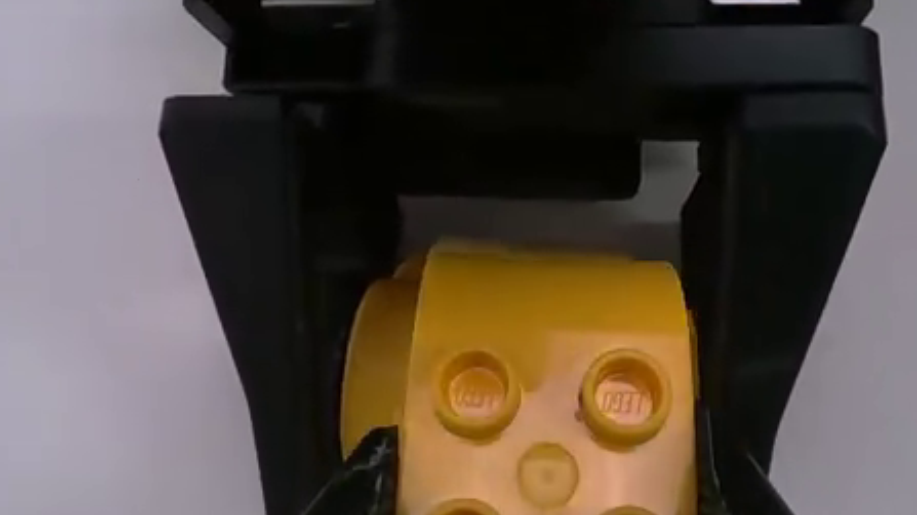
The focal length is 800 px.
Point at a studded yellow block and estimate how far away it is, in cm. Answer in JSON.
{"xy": [530, 374], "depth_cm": 9.0}
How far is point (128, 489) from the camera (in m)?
0.15
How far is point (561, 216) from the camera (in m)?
0.18
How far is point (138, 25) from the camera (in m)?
0.22
